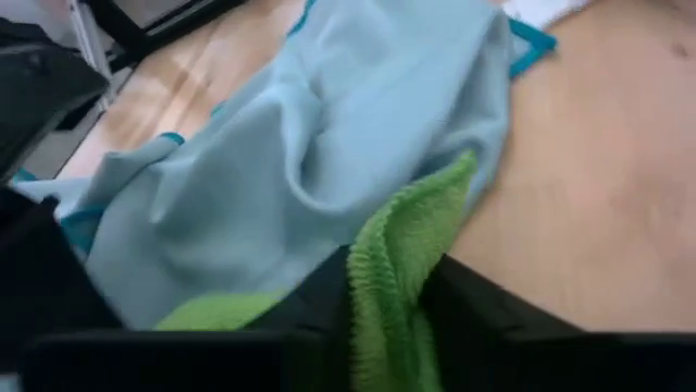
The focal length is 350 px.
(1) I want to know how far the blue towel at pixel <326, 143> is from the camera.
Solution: ~0.14 m.
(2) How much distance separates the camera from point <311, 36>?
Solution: ~0.22 m.
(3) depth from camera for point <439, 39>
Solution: ~0.15 m.
